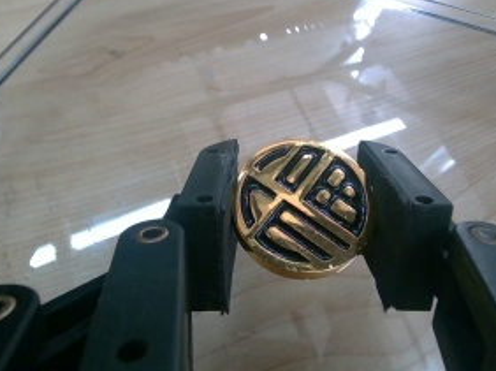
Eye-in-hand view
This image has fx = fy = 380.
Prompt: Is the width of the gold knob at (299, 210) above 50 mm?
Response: no

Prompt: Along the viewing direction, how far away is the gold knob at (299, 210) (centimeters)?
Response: 9.1 cm

